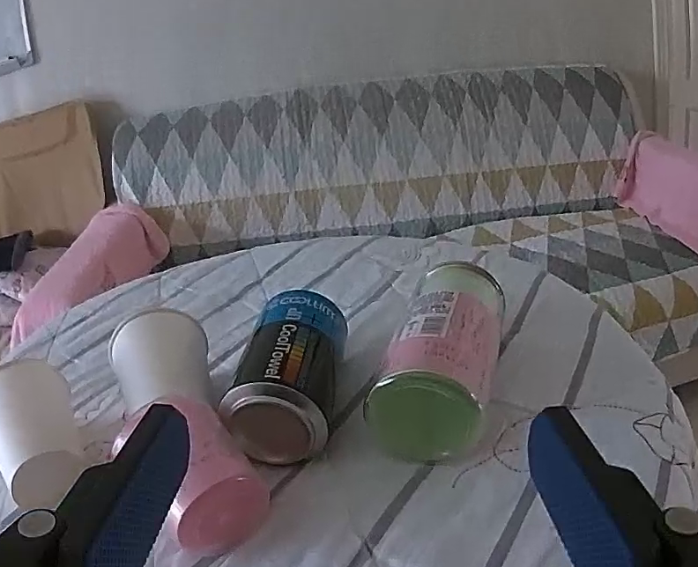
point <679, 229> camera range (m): 1.2
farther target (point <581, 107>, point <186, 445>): point <581, 107>
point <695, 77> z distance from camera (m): 2.2
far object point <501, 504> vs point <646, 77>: point <646, 77>
